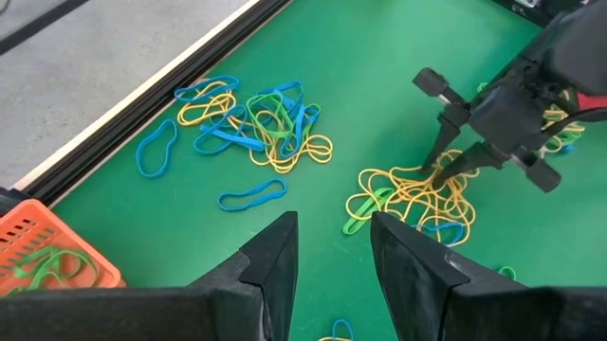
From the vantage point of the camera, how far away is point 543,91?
0.927ft

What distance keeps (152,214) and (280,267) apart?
0.994 feet

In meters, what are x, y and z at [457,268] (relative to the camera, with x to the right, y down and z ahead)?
(0.032, 0.020, 0.065)

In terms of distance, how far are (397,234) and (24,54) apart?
73.69 inches

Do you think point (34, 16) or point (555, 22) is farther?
point (34, 16)

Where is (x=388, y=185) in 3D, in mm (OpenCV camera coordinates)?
(100, 14, 376)

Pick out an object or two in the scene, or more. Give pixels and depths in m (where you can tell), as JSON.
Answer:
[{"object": "orange basket", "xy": [47, 265], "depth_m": 0.285}, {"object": "single blue band", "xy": [251, 195]}]

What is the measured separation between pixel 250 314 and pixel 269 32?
1.527 ft

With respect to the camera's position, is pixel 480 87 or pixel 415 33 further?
pixel 415 33

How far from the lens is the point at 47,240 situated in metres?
0.291

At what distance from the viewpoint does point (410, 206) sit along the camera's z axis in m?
0.368

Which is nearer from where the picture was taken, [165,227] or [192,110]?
[165,227]

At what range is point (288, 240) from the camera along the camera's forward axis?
0.083m

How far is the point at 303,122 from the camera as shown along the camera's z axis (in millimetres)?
384

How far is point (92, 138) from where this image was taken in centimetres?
34.0

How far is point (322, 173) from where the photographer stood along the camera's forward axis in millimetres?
372

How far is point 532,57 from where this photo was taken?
0.286 meters

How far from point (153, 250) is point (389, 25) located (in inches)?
18.28
